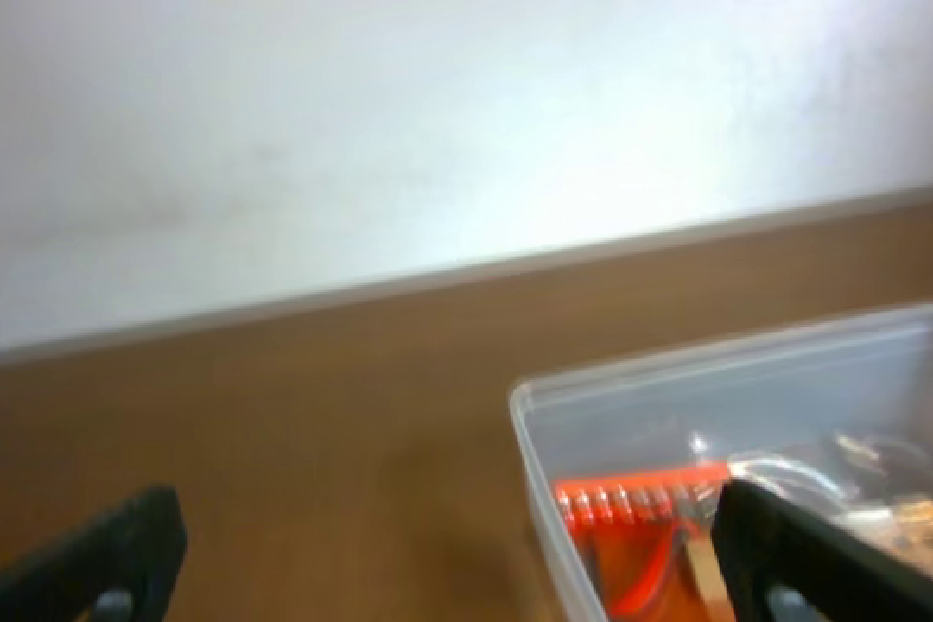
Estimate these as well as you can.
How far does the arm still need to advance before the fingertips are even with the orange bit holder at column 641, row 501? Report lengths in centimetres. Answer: I'd say 19.2 cm.
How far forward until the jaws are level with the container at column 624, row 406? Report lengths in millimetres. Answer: 234 mm from the fingertips.
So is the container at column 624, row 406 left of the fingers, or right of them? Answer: Right, judging by the image.
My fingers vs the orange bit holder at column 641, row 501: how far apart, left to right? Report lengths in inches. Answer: Approximately 4.7 in to the right.
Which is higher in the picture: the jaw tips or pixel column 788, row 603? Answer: In the picture, the jaw tips appear higher than pixel column 788, row 603.
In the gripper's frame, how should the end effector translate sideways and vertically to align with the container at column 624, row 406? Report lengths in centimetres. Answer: Move 11.3 cm to the right and 14.7 cm down.
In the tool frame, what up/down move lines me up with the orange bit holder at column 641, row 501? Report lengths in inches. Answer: Shift 7.4 in down.
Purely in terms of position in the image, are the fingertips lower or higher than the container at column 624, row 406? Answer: In the image, the fingertips appear lower than the container at column 624, row 406.
